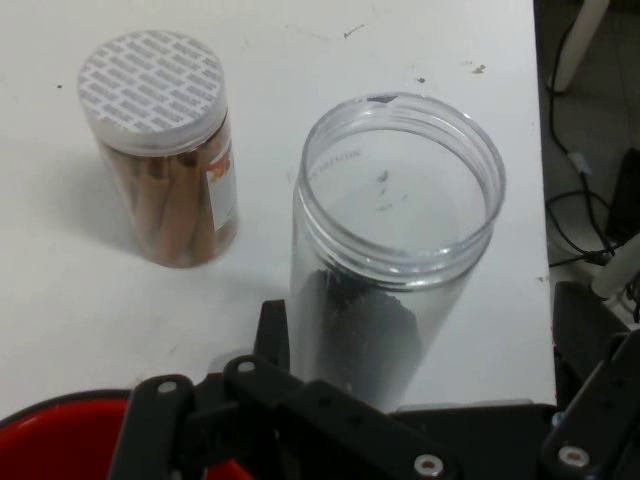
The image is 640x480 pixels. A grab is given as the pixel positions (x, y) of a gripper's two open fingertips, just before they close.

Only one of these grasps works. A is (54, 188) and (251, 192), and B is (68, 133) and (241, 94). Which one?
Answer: B

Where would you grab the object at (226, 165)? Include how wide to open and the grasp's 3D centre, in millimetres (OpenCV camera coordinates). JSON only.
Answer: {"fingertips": [[69, 141], [249, 110]], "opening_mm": 86, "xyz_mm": [-76, -55, 294]}

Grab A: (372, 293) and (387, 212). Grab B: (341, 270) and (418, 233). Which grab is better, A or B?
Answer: A

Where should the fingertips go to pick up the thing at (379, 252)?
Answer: [[381, 301], [396, 203]]

